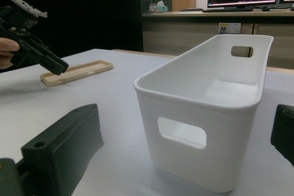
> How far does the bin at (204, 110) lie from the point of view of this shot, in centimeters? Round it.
12 cm.
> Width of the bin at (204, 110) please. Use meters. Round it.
0.09 m.
